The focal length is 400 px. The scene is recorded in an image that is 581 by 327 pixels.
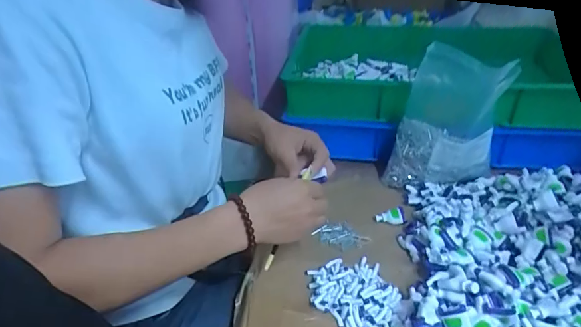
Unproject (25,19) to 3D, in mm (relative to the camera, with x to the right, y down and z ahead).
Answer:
(-183, -99, 273)

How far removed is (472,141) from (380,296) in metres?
0.28

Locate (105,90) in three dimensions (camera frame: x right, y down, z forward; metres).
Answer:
(-0.155, -0.062, 0.331)

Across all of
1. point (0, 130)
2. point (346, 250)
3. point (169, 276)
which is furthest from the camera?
point (346, 250)

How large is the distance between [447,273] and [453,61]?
0.32m

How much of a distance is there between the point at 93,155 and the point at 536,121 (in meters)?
0.66

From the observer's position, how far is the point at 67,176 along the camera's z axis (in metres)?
0.28

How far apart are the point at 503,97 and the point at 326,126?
0.945ft

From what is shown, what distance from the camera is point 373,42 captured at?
1025mm

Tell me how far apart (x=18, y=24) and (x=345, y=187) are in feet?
1.59

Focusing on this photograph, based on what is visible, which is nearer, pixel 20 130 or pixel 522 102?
pixel 20 130

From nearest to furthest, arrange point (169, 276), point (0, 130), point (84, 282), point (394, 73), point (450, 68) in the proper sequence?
point (0, 130) < point (84, 282) < point (169, 276) < point (450, 68) < point (394, 73)

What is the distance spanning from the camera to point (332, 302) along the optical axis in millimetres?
435

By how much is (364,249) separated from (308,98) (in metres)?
0.31

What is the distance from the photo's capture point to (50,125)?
292 mm

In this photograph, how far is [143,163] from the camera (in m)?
0.38

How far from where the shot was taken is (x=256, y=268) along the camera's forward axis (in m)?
0.48

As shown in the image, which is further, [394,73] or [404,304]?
[394,73]

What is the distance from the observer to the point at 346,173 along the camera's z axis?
0.68 metres

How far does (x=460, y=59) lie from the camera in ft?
1.87

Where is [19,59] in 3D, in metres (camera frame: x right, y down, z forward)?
(-0.185, -0.071, 0.271)

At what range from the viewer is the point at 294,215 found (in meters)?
0.41

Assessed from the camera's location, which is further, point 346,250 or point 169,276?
point 346,250
